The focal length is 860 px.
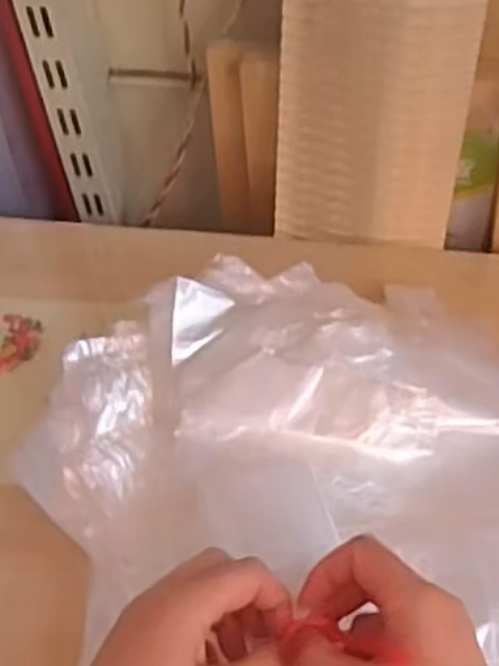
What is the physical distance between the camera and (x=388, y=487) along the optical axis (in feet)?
1.738

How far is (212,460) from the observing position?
54.2cm

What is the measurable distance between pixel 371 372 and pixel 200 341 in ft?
0.380

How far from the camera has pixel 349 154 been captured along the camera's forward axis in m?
0.731

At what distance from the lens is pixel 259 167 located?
0.798m

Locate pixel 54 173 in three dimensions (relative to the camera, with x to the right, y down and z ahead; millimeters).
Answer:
(-190, -158, 880)

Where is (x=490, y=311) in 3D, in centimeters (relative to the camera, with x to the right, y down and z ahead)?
(20.5, -1.8, 71.0)

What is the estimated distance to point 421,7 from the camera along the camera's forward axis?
647mm

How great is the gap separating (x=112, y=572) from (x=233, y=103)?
16.74 inches

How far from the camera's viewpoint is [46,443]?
1.872 ft

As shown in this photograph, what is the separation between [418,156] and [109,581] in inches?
16.69

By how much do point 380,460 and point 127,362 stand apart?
7.31 inches

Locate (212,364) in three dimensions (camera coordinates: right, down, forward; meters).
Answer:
(-0.023, 0.021, 0.571)

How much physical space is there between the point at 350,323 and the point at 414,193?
0.709 ft

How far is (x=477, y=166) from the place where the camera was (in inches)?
29.54

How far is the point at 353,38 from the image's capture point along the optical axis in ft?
2.205

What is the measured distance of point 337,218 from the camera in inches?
30.11
